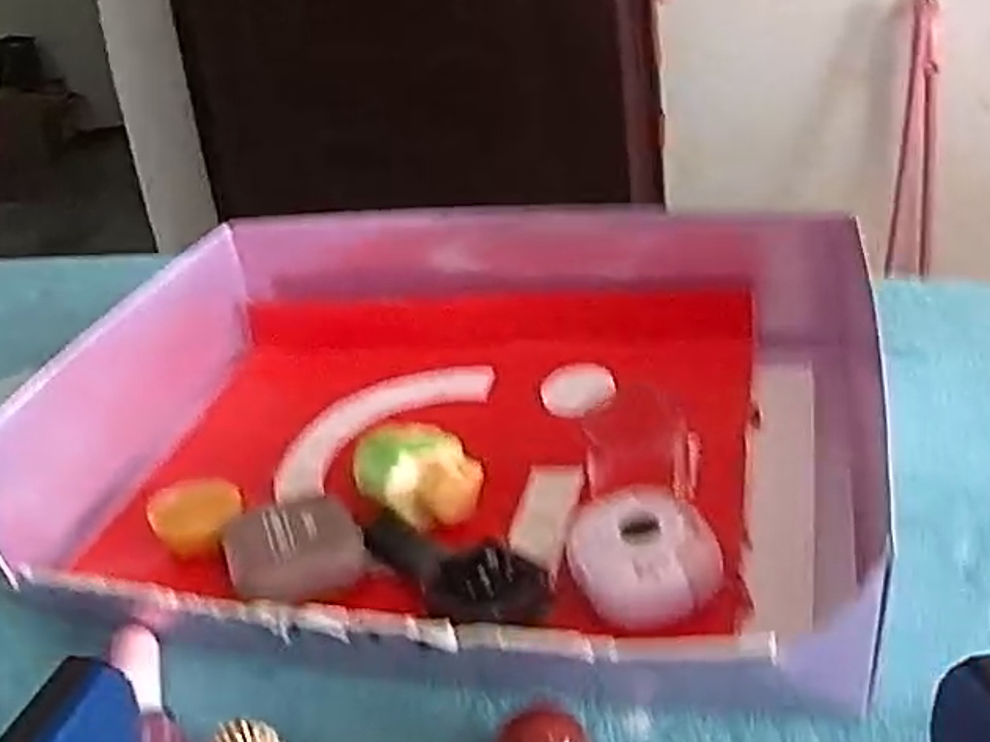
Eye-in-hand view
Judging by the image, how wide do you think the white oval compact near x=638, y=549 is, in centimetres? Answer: 4.6 centimetres
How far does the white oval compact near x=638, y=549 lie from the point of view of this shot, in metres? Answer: 0.301 metres
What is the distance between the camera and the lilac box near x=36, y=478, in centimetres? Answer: 35.1 centimetres
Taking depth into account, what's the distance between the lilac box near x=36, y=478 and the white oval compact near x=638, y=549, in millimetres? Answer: 239 millimetres
